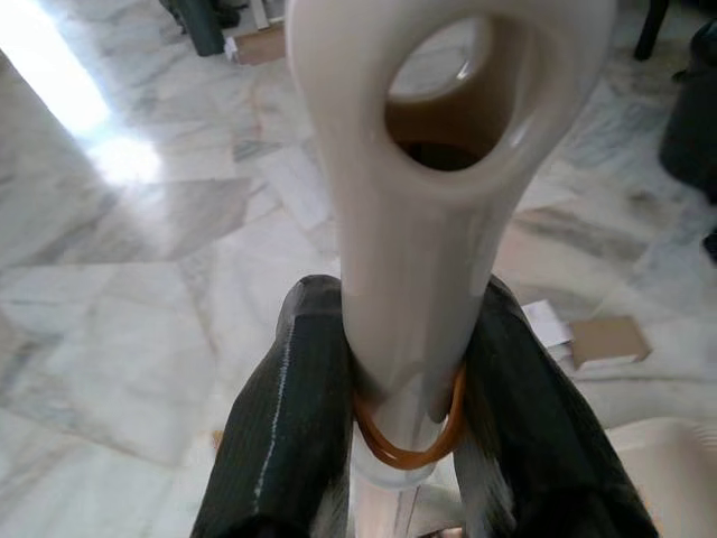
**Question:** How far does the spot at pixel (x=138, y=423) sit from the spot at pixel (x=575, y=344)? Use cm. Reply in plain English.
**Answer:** The real-world distance between the spot at pixel (x=575, y=344) and the spot at pixel (x=138, y=423) is approximately 87.8 cm.

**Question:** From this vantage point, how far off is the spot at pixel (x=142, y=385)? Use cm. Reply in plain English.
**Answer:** The distance between the lens and the spot at pixel (x=142, y=385) is 97.0 cm.

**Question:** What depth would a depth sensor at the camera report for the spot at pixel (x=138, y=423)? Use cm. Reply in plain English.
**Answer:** The distance from the camera to the spot at pixel (x=138, y=423) is 92.1 cm.

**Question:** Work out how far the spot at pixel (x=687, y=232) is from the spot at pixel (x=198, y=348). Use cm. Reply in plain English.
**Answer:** The direct distance between the spot at pixel (x=687, y=232) and the spot at pixel (x=198, y=348) works out to 111.2 cm.

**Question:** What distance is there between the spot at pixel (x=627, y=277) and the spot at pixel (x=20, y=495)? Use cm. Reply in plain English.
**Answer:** The distance separating the spot at pixel (x=627, y=277) and the spot at pixel (x=20, y=495) is roughly 128.8 cm.

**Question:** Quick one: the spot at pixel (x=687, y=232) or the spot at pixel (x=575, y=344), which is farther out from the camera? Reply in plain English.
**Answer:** Checking the spot at pixel (x=575, y=344) against the spot at pixel (x=687, y=232), the farther from the camera turns out to be the spot at pixel (x=687, y=232).

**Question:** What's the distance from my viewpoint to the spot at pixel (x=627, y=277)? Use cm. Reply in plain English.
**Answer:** Along the camera's viewing axis, the spot at pixel (x=627, y=277) is 96.7 cm out.

